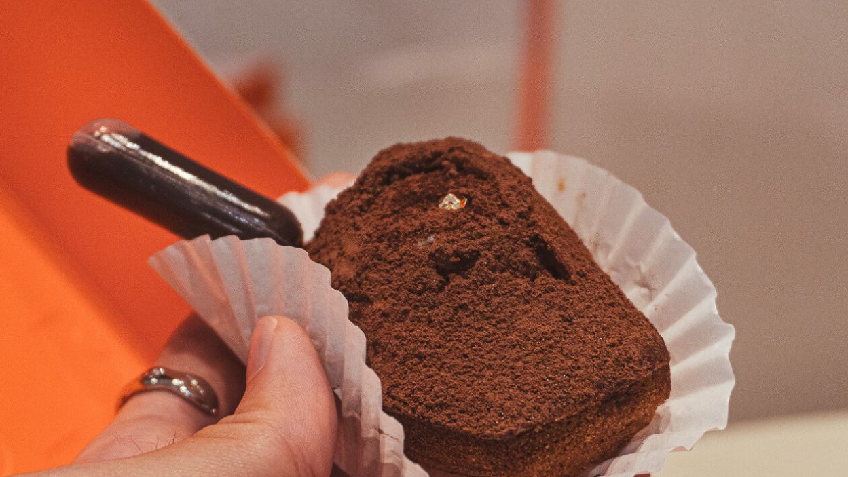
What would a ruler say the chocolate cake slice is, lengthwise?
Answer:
65 millimeters
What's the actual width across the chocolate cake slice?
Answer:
45 millimeters
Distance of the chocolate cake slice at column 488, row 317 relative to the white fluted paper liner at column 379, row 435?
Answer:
28 millimeters
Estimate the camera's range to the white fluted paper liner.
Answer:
188 millimeters
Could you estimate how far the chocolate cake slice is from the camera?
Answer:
189 millimeters
